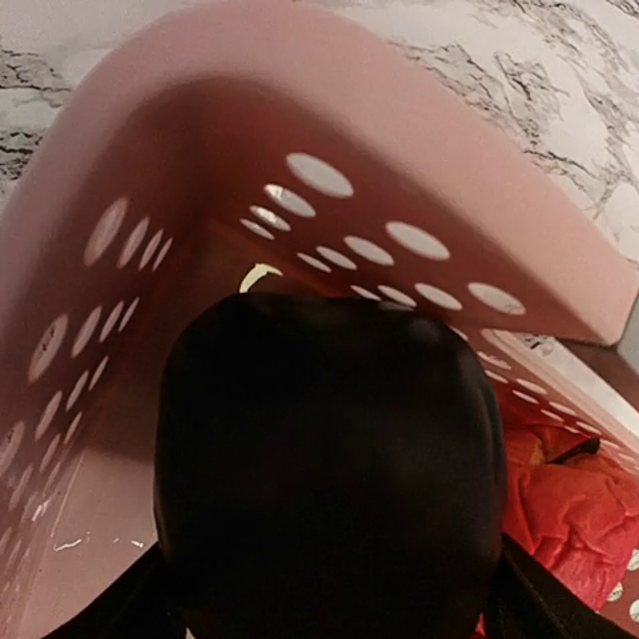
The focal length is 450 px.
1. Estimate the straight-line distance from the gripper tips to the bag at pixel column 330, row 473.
4.3cm, roughly.
